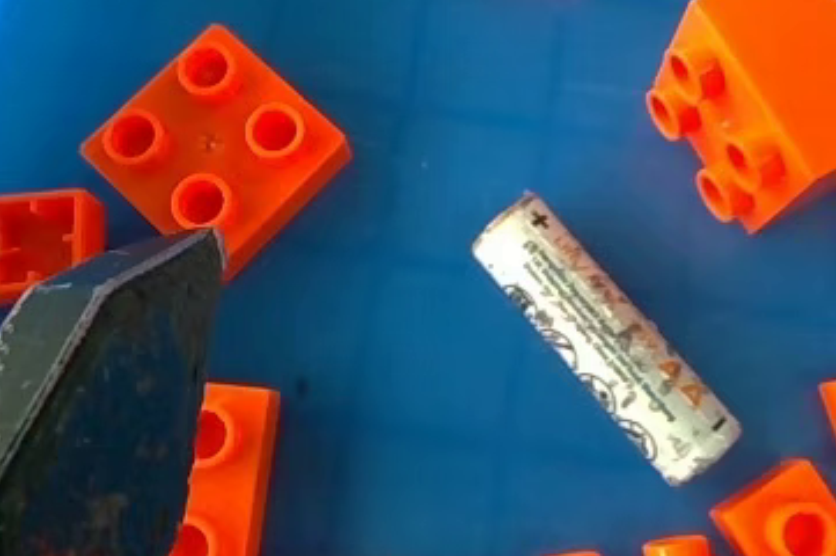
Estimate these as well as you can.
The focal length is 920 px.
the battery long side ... 0.05 metres
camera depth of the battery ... 0.13 metres
